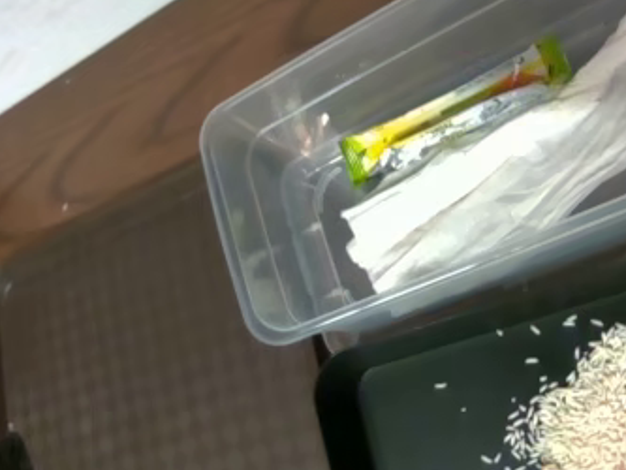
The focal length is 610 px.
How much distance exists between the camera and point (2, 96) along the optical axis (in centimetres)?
55.4

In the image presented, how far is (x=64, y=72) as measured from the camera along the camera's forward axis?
545 mm

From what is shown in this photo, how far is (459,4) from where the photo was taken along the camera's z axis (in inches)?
13.07

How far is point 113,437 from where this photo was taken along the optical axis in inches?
17.10

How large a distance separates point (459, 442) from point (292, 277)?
0.431 ft

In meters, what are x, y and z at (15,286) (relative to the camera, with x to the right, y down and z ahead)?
(-0.248, 0.044, 0.512)

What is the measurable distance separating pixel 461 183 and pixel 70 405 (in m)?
0.332

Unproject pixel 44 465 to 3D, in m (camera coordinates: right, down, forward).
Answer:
(-0.204, 0.176, 0.458)

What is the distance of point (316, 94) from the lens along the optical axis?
350 mm

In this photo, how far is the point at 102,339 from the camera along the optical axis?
45.8 cm

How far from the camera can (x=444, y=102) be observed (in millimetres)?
348

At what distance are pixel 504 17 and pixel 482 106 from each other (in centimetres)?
5.3

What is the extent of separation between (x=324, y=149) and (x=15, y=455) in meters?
0.321

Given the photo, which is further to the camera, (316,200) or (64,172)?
(64,172)

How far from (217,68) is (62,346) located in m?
0.245

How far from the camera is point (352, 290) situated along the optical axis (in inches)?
14.53

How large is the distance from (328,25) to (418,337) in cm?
22.6

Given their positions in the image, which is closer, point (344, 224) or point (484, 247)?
point (484, 247)

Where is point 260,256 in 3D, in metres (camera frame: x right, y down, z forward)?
(-0.027, 0.011, 0.313)

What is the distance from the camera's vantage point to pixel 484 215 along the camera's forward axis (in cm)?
34.2

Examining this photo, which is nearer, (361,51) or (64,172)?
(361,51)

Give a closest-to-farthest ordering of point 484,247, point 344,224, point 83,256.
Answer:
point 484,247
point 344,224
point 83,256

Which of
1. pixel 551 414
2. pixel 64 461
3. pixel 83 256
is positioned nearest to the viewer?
pixel 551 414
